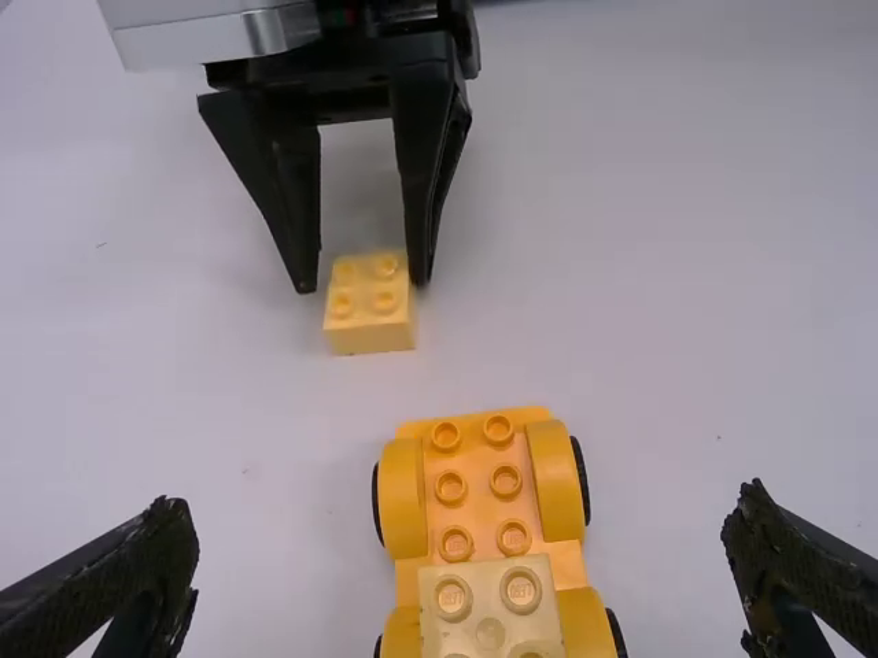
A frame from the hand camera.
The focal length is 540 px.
Prompt: Can you confirm the jaws are lined up with the pale yellow block @ (490, 617) to within 2 cm?
Response: no

Prompt: Determine the axial distance between the fingertips and the pale yellow block @ (490, 617).
Response: 1.0 cm more.

